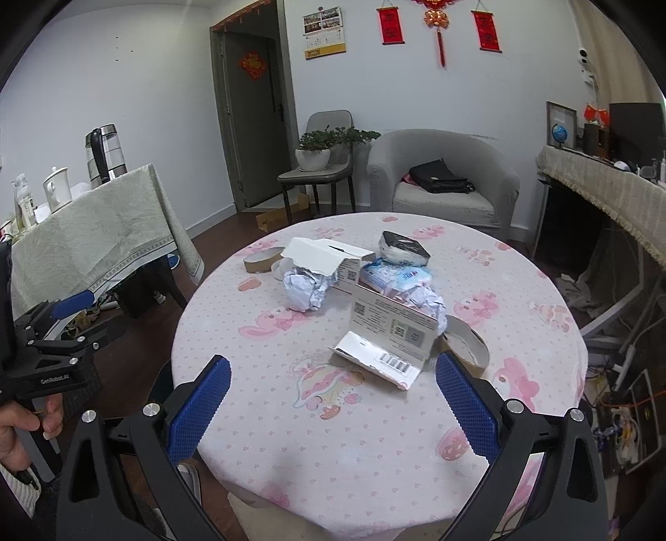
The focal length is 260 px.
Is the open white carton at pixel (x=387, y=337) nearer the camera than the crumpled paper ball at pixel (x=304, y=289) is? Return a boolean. true
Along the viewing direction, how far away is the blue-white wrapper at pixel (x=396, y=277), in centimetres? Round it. 26 cm
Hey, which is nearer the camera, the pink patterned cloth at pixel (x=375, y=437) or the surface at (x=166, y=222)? the pink patterned cloth at pixel (x=375, y=437)
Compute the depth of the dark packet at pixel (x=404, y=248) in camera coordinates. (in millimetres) 281 mm
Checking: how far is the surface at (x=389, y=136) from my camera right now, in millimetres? 1232 mm
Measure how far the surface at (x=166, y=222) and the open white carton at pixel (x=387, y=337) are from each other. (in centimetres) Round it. 74 cm
